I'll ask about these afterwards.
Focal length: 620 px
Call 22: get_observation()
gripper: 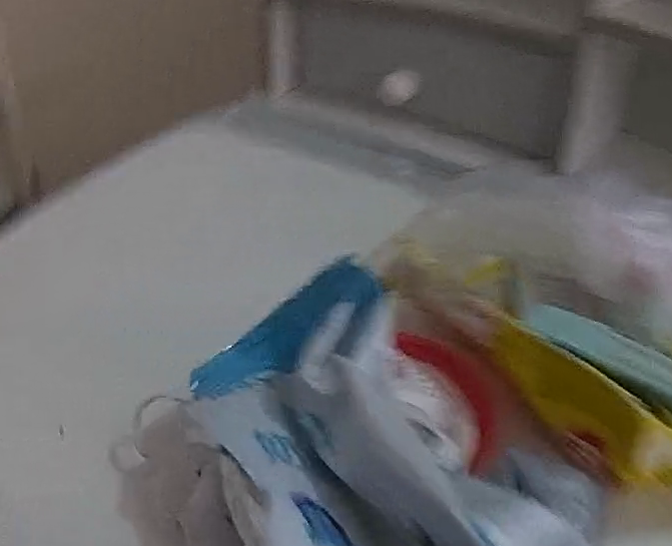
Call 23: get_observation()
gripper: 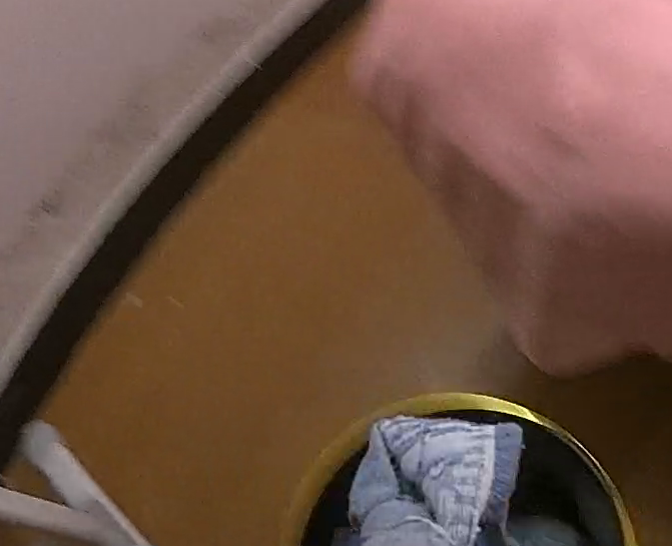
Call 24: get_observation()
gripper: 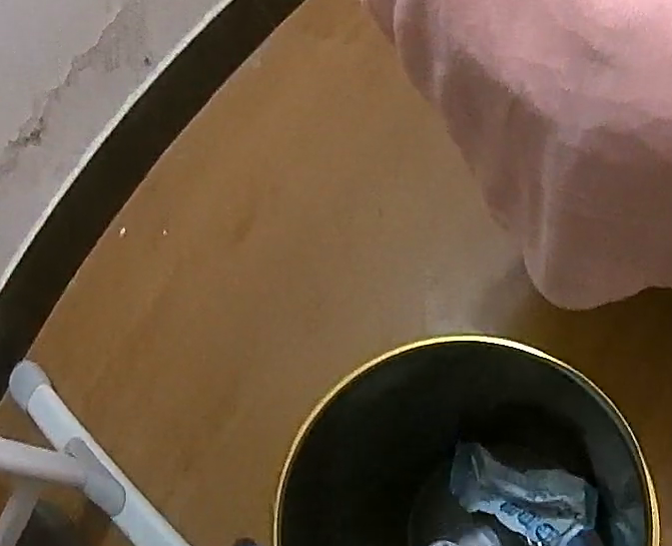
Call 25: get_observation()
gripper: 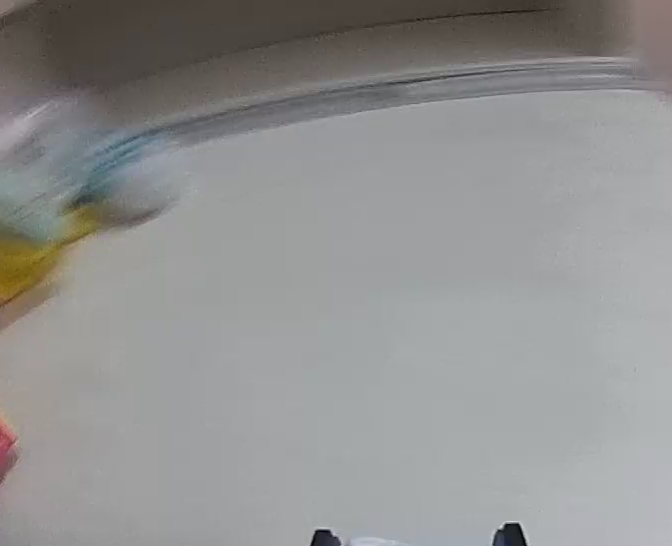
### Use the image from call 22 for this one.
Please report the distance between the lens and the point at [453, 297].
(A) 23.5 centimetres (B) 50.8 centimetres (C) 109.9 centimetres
A

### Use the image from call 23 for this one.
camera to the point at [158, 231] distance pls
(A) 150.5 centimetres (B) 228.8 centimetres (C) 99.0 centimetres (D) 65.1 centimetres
C

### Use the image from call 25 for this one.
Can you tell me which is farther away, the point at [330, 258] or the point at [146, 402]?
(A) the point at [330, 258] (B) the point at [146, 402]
A

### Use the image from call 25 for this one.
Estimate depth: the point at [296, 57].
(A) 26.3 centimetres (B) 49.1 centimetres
B

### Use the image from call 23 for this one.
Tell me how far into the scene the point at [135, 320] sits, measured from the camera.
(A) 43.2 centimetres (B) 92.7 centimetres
B

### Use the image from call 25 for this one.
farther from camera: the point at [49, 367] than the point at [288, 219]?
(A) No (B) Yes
A

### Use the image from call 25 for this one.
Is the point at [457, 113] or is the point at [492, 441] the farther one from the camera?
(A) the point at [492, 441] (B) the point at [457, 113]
B

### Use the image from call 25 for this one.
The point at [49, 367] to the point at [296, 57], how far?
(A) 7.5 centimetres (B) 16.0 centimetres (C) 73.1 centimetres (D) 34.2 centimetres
D

